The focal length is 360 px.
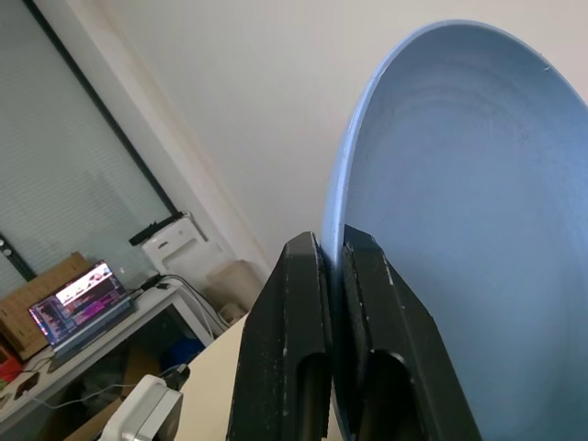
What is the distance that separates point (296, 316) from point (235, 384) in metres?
0.015

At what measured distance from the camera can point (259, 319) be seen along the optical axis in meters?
0.067

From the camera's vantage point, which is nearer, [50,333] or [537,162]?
[537,162]

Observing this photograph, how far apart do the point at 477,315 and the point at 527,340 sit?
3.0 centimetres

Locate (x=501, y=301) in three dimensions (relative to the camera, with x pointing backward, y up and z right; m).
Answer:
(-0.147, -0.033, 0.087)

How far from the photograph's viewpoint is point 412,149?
0.135 metres

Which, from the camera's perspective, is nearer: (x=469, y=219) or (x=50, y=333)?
(x=469, y=219)

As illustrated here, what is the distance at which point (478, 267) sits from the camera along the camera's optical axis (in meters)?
0.144

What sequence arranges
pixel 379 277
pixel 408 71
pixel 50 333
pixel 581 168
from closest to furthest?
1. pixel 379 277
2. pixel 408 71
3. pixel 581 168
4. pixel 50 333

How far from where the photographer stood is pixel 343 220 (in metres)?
0.082

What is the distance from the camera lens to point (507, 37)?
152 millimetres

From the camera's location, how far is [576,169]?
0.173 metres

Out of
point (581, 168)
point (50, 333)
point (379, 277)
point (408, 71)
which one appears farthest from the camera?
point (50, 333)

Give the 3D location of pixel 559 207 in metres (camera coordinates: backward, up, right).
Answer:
(-0.173, 0.006, 0.131)

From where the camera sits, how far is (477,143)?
0.507 ft

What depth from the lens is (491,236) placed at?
0.152 metres

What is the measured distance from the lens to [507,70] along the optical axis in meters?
0.161

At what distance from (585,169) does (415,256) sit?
110mm

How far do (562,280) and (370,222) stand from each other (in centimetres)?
10.9

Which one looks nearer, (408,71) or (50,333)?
(408,71)

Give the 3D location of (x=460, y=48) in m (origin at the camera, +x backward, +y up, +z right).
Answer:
(-0.139, 0.067, 0.067)

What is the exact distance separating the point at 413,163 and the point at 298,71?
0.775 m

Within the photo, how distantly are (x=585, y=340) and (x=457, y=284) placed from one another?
7.1 centimetres
